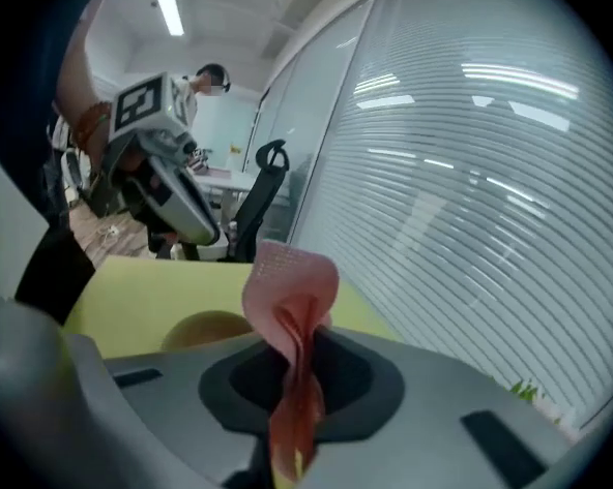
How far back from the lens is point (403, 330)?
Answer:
30.5 centimetres.
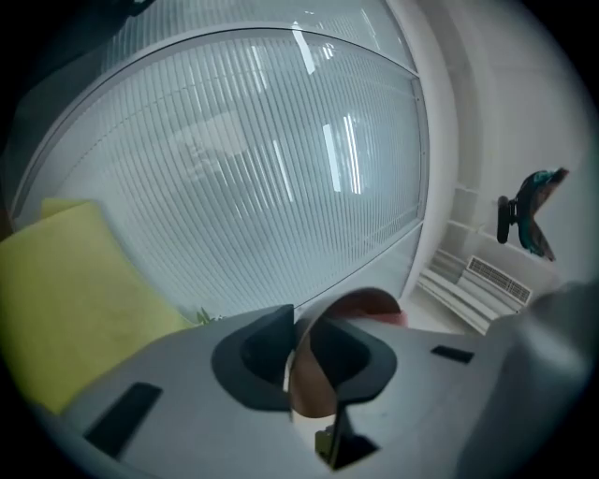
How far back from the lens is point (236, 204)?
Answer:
38.3 centimetres.
